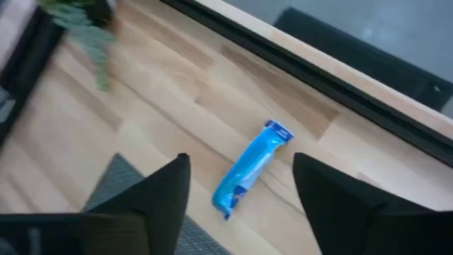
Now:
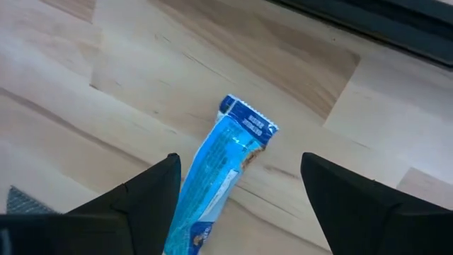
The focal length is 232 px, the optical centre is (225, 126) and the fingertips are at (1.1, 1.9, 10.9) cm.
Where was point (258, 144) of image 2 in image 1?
[283, 142]
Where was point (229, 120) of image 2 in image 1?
[269, 130]
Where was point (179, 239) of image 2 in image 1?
[226, 194]
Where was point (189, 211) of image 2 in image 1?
[234, 178]
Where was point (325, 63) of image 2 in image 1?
[322, 112]
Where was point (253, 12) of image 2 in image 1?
[289, 82]
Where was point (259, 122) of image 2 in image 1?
[285, 132]
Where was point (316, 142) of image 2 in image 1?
[311, 150]
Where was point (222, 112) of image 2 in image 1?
[266, 126]
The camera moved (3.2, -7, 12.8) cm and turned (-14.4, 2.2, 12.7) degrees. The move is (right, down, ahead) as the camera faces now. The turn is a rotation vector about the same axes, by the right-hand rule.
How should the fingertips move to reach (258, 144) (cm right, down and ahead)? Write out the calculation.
Match in image 1: (283, 142)
Lens distortion: small
Corrected for the turn = (283, 142) rotated by (14.4, -2.2, -12.7) degrees = (270, 71)
Disparity in y = 71 - 144 = -73 px
Pixels from centre = 71 - 126 = -55 px
Depth = (focal length × move down - pixels from centre × move ahead) / disparity = (232 × (-7) - (-55) × 12.8) / (-73) = (-1624 - (-704)) / (-73) = -920 / (-73) = 12.6 cm
Right of the camera = (x - centre x) × depth / focal length = (258 - 225) × 12.6 / 232 = 1.8 cm
Down from the camera = (y - centre y) × depth / focal length = (144 - 126) × 12.6 / 232 = 1.0 cm
Offset = (right, down, depth) - fingertips = (1.8, 1.0, 12.6) - (1.1, 1.9, 10.9) = (0.7, -0.9, 1.7) cm
Would closing now pinch that exact spot? no
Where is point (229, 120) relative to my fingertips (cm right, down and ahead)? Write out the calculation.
Match in image 1: (269, 130)
Lens distortion: small
Corrected for the turn = (269, 130) rotated by (14.4, -2.2, -12.7) degrees = (254, 62)
Disparity in y = 62 - 120 = -58 px
Pixels from centre = 62 - 126 = -64 px
Depth = (focal length × move down - pixels from centre × move ahead) / disparity = (232 × (-7) - (-64) × 12.8) / (-58) = (-1624 - (-819.2)) / (-58) = -804.8 / (-58) = 13.9 cm
Right of the camera = (x - centre x) × depth / focal length = (229 - 225) × 13.9 / 232 = 0.2 cm
Down from the camera = (y - centre y) × depth / focal length = (120 - 126) × 13.9 / 232 = -0.4 cm
Offset = (right, down, depth) - fingertips = (0.2, -0.4, 13.9) - (1.1, 1.9, 10.9) = (-0.9, -2.3, 3.0) cm
Would closing now pinch that exact spot? no
